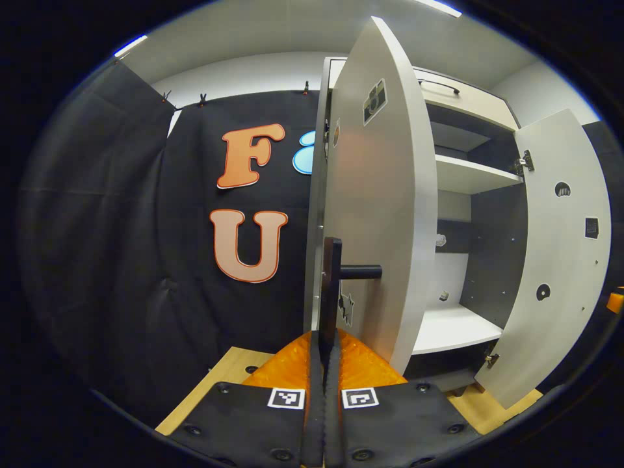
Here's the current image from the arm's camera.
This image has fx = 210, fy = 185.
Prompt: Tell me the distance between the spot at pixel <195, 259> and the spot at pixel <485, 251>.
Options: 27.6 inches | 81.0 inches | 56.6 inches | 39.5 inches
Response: 39.5 inches

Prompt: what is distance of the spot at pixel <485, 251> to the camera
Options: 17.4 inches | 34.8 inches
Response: 17.4 inches

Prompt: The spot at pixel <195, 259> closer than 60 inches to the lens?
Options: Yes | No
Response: Yes

